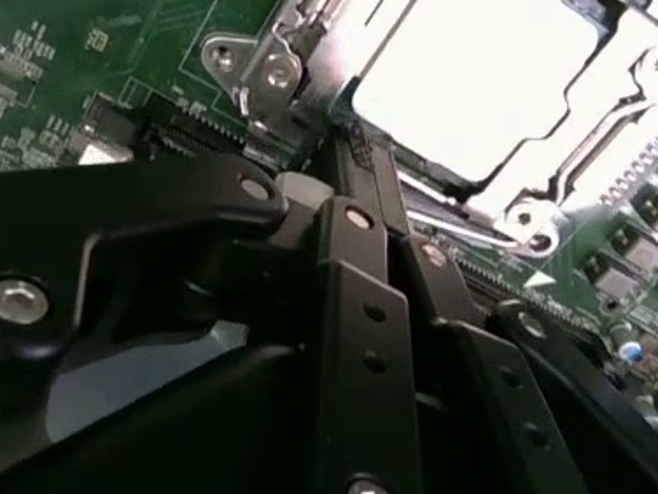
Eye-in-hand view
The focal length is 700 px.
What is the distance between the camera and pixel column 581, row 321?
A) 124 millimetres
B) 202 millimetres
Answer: B
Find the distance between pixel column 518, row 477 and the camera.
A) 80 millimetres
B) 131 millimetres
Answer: A
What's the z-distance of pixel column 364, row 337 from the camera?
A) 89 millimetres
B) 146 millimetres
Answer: A
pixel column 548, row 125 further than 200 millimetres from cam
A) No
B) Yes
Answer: A
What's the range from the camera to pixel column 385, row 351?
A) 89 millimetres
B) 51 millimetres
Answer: A
